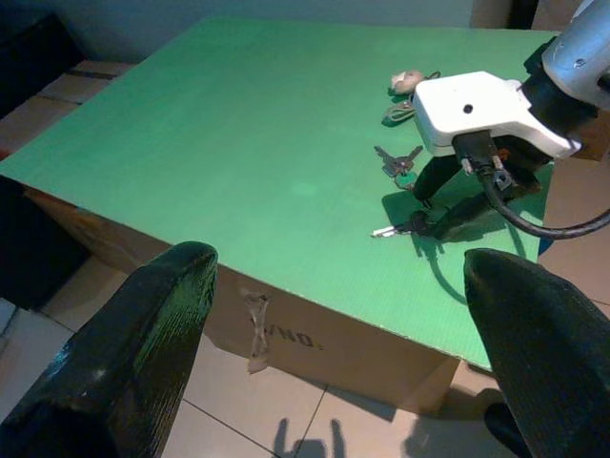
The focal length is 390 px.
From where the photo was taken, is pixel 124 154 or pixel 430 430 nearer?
pixel 124 154

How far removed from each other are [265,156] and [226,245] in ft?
0.389

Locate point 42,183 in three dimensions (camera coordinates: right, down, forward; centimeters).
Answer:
(-30.9, -5.8, 43.8)

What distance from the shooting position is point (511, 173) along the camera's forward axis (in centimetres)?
24.7

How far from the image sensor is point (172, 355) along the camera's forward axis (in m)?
0.075

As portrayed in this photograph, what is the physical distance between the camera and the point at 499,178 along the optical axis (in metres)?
0.225

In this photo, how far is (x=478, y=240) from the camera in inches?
12.18

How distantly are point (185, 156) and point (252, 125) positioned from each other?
3.35 inches

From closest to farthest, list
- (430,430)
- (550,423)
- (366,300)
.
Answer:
(550,423), (366,300), (430,430)

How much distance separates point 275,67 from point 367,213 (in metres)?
0.301

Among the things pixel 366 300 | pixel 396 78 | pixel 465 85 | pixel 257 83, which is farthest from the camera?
pixel 257 83

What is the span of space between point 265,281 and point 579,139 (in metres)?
0.238

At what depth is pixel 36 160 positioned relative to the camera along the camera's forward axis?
18.48 inches

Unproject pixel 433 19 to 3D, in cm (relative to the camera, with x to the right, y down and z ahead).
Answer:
(16.8, -29.9, 53.3)

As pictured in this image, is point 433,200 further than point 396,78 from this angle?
No

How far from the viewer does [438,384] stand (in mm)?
562

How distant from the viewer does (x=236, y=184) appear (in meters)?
0.394

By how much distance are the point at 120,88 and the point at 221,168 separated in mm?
277

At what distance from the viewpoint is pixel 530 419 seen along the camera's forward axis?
7.3cm

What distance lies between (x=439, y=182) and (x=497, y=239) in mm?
64

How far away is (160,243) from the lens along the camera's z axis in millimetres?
375

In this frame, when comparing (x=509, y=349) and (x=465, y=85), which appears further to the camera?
(x=465, y=85)

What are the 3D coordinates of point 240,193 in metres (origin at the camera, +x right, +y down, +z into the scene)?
(-0.071, -0.041, 0.386)
